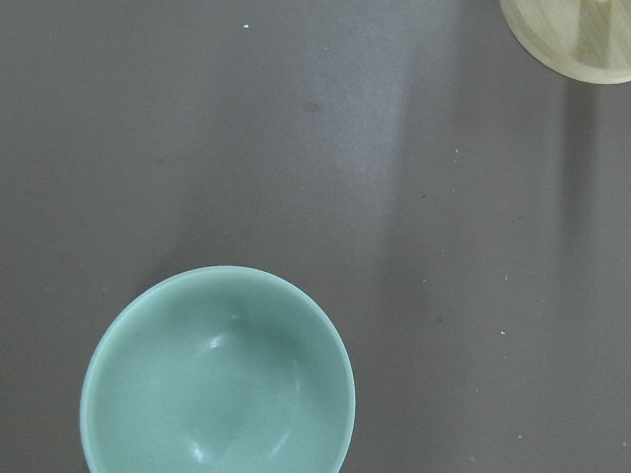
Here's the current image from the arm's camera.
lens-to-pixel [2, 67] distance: 32 cm
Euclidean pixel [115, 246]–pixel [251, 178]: 10 cm
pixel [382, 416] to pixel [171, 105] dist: 25 cm
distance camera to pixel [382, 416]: 28 cm
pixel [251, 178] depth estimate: 31 cm
